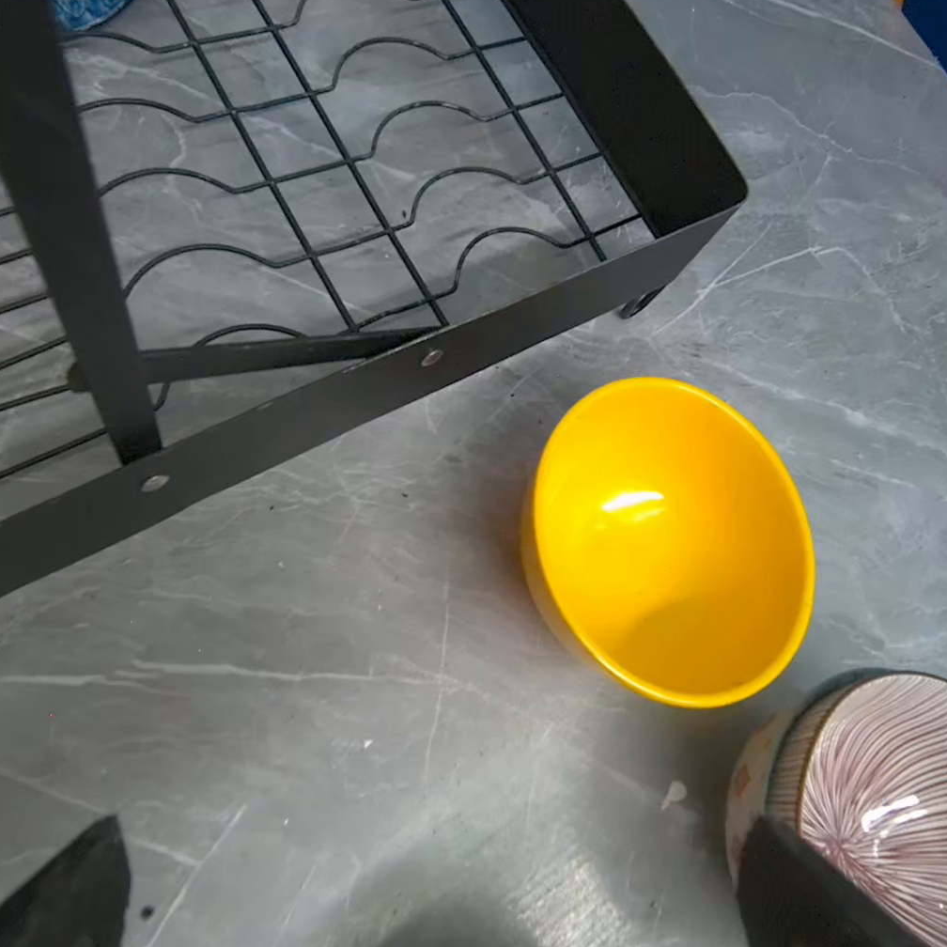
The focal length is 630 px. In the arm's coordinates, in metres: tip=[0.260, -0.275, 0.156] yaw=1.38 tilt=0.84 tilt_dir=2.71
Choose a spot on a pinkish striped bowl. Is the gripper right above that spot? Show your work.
Pinkish striped bowl: pixel (903, 777)
Spot straight below the gripper: (327, 787)
Error right in the picture ≈ 0.217 m
Error up in the picture ≈ 0.001 m
Picture right, in the arm's axes = (cos(yaw), sin(yaw)) = (cos(1.38), sin(1.38)) = (0.190, 0.982)
Picture up, in the arm's axes = (-sin(yaw), cos(yaw)) = (-0.982, 0.190)
Move = error right · picture right + error up · picture up = 0.217 · (0.190, 0.982) + 0.001 · (-0.982, 0.190) = (0.040, 0.213) m
Goal = tip + move = (0.260, -0.275) + (0.040, 0.213) = (0.300, -0.062) m
Distance to move = √(0.040² + 0.213²) = 0.217 m
Lined up (within 0.02 m)? 0.217 ≥ 0.02, so no
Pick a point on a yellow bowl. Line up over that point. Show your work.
Yellow bowl: pixel (671, 569)
Spot straight below the gripper: (327, 787)
Error right in the picture ≈ 0.142 m
Error up in the picture ≈ 0.079 m
Picture right, in the arm's axes = (cos(yaw), sin(yaw)) = (cos(1.38), sin(1.38)) = (0.190, 0.982)
Picture up, in the arm's axes = (-sin(yaw), cos(yaw)) = (-0.982, 0.190)
Move = error right · picture right + error up · picture up = 0.142 · (0.190, 0.982) + 0.079 · (-0.982, 0.190) = (-0.051, 0.154) m
Goal = tip + move = (0.260, -0.275) + (-0.051, 0.154) = (0.209, -0.121) m
Distance to move = √((-0.051)² + 0.154²) = 0.162 m
Already lined up (within 0.02 m)? 0.162 ≥ 0.02, so no
